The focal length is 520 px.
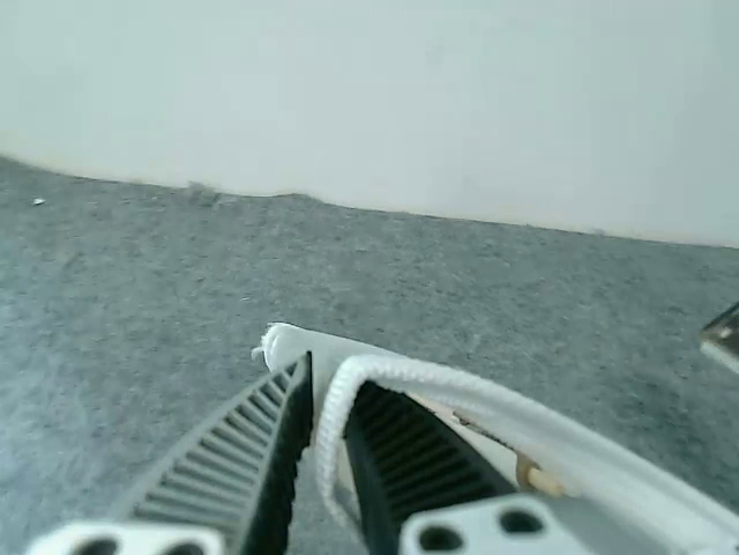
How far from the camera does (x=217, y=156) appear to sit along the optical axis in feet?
1.51

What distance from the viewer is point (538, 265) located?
417 mm

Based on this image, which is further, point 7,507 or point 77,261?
point 77,261

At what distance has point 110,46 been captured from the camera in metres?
0.42

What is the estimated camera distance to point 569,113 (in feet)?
1.31

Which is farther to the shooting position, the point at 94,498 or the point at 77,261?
the point at 77,261

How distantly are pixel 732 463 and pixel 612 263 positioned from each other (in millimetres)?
167

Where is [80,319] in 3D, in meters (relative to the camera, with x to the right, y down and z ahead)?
(-0.201, 0.024, 0.364)

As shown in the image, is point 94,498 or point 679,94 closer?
point 94,498

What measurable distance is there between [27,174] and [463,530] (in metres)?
0.53

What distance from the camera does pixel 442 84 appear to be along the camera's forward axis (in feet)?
1.31

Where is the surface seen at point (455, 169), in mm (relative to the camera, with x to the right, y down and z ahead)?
(73, -98, 439)

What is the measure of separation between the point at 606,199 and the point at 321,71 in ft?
0.84

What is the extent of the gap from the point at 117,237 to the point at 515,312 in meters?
0.32

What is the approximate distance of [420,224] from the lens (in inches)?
17.43

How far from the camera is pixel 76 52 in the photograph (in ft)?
1.42

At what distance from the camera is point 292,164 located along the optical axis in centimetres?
45.6

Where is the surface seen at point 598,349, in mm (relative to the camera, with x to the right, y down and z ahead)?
(161, 45, 366)

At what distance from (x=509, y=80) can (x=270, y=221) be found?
218mm

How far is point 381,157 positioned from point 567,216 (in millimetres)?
169

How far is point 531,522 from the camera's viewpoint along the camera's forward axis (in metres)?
0.07
